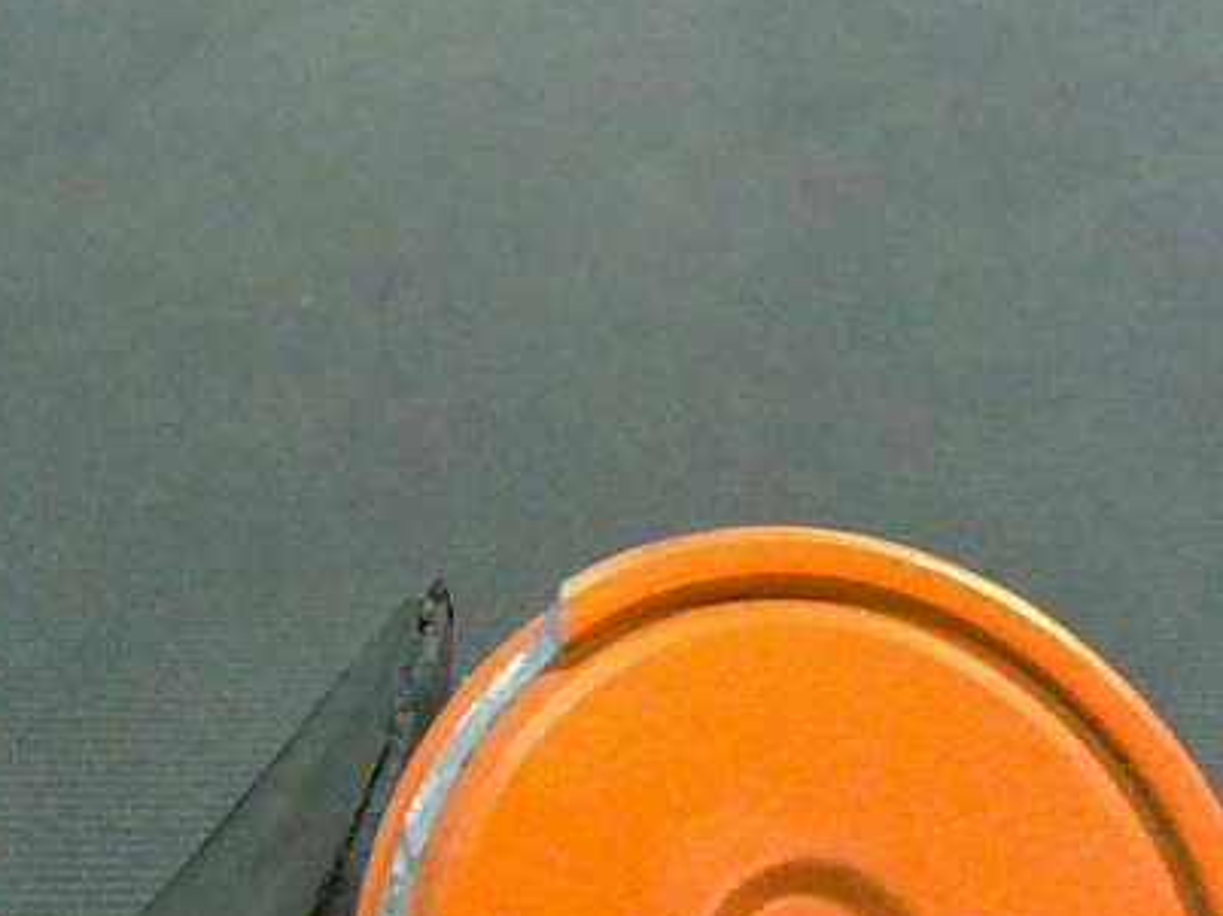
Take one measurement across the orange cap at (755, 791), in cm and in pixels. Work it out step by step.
True size ≈ 4.4 cm
Endpoints: (397, 791), (1212, 791)
Apparent size = 1212 − 397 = 815 px
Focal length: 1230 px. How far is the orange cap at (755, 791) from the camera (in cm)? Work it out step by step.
Depth = focal length × true size / apparent size = 1230 × 4.4 / 815 = 6.6 cm
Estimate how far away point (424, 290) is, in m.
0.378
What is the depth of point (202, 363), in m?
0.350
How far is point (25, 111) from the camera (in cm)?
44.2
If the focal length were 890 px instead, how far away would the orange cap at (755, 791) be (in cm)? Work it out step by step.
Depth = focal length × true size / apparent size = 890 × 4.4 / 815 = 4.8 cm
